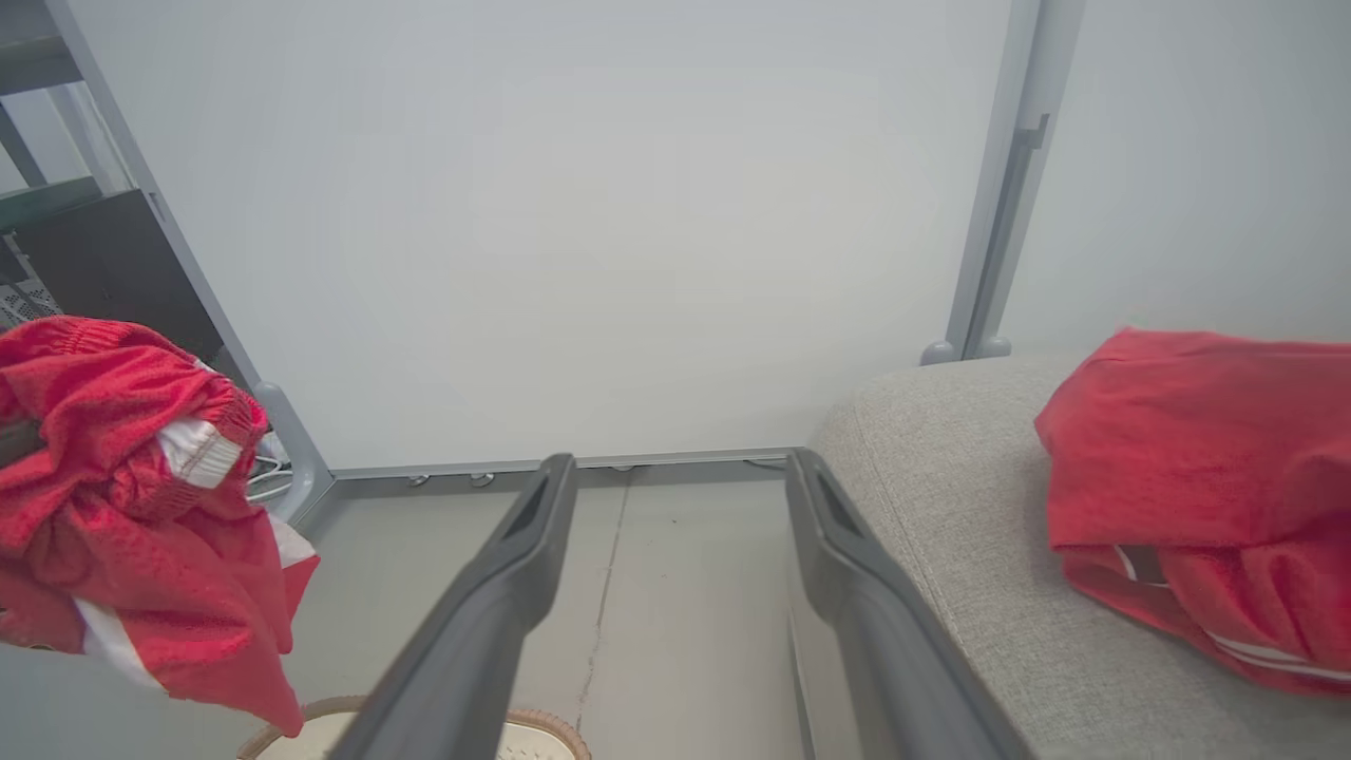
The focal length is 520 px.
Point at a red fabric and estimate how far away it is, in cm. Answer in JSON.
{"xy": [1194, 425], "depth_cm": 18.0}
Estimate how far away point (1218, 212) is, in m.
0.591
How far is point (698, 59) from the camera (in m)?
0.525
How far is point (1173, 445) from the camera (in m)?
0.185
